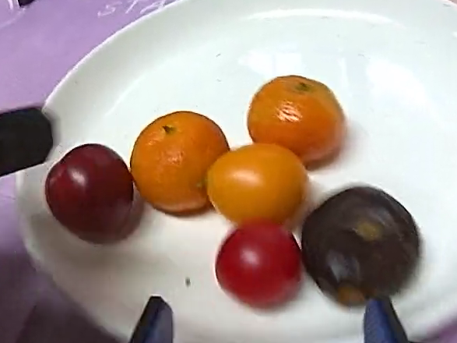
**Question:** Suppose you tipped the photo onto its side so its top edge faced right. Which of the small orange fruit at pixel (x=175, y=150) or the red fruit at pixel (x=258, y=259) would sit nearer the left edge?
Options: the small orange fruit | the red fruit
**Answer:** the red fruit

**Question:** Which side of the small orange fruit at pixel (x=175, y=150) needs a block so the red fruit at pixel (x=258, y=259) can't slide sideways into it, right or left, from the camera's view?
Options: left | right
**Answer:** right

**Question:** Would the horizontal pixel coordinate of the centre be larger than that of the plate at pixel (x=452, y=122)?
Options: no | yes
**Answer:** no

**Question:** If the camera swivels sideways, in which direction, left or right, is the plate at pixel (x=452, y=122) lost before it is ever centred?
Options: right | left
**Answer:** left

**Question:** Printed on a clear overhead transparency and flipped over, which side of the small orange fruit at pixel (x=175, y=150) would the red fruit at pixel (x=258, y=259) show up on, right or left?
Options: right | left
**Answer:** left

